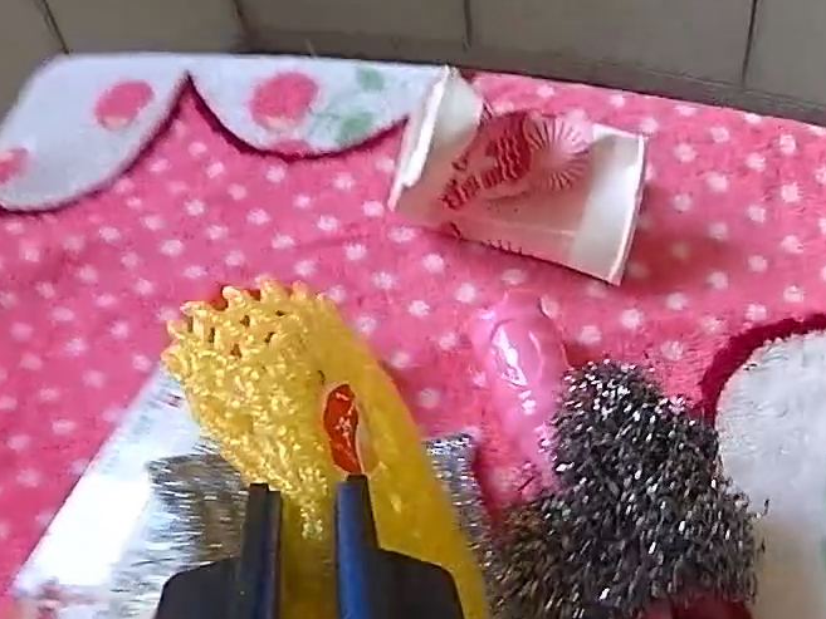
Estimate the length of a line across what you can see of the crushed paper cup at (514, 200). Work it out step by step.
Real size ~ 4.8 cm
Edges: (499, 249), (542, 113)
Apparent size = sqrt((542 - 499)**2 + (249 - 113)**2) = 143 px
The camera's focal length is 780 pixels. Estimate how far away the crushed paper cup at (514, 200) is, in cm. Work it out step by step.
Depth = focal length * real size / apparent size = 780 * 4.8 / 143 = 26.2 cm
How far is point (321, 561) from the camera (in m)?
0.13
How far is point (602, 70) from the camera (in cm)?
100.9
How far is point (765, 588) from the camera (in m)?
0.17
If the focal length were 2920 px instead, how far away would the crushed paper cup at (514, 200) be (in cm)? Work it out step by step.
Depth = focal length * real size / apparent size = 2920 * 4.8 / 143 = 98.0 cm
